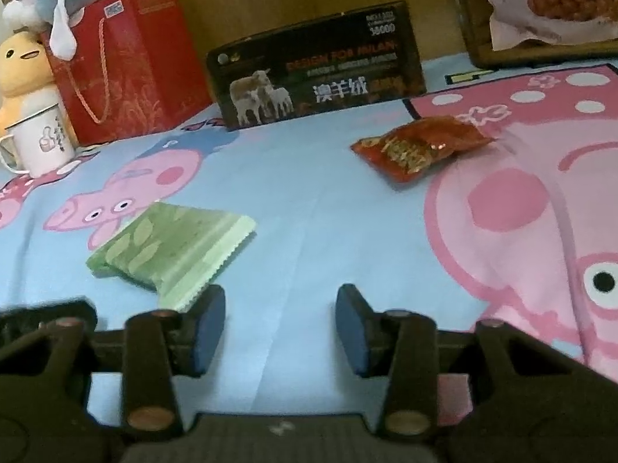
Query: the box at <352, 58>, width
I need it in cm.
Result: About 8.5 centimetres
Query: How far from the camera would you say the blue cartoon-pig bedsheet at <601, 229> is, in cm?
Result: About 14.9 centimetres
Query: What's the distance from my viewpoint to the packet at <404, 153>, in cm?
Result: About 24.7 centimetres
